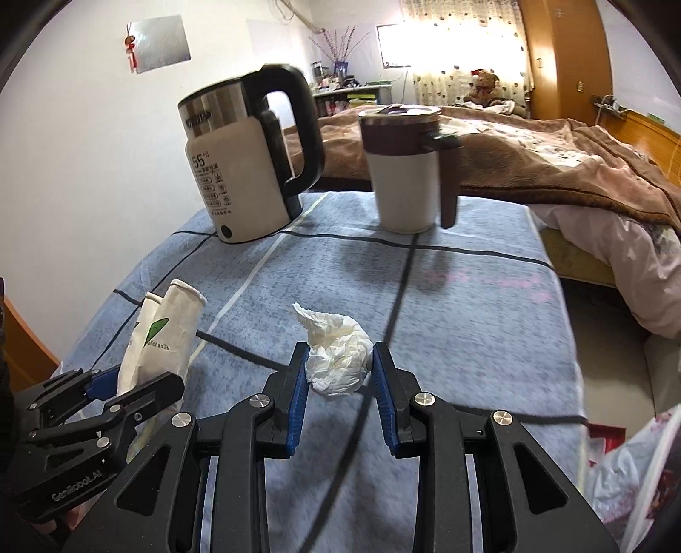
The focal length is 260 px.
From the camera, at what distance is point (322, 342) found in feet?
0.377

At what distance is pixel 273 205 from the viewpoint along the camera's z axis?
0.329 meters

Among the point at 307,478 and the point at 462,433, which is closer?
the point at 462,433

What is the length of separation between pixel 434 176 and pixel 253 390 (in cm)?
25.6

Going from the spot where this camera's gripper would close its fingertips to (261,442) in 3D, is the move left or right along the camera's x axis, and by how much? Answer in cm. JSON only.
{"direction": "left", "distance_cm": 2.4}

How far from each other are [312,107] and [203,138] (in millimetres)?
136

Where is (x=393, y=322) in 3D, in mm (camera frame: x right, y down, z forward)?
(42, 28, 196)

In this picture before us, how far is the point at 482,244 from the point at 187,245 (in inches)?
16.39

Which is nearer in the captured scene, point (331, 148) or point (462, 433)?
point (462, 433)

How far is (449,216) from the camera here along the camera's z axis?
22.9cm

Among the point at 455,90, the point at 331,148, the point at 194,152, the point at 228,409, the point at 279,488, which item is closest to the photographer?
the point at 279,488

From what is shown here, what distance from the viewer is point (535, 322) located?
6.47 inches

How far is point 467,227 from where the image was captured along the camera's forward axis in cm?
27.2

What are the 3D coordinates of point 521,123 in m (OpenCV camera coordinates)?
(1.210, -1.078, 1.165)

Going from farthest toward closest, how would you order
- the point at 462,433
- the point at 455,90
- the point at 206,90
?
the point at 455,90
the point at 206,90
the point at 462,433

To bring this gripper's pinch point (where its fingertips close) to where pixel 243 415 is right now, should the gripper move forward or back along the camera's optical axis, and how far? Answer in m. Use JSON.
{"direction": "back", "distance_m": 0.059}

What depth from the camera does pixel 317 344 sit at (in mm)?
116

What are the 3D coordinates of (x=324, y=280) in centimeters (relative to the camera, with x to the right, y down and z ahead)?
(-1.3, -0.6, 24.6)

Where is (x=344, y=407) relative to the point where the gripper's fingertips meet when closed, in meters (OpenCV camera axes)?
(0.002, 0.040, 0.025)

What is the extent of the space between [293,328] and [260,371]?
0.147 ft

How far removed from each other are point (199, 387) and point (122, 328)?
0.591ft

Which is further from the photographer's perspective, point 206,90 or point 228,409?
point 206,90

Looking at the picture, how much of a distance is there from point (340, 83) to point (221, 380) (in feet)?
9.274

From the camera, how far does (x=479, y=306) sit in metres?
0.191

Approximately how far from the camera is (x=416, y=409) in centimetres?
7.4

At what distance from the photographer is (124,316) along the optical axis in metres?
0.266

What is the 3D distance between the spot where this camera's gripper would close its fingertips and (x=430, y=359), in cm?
7.3
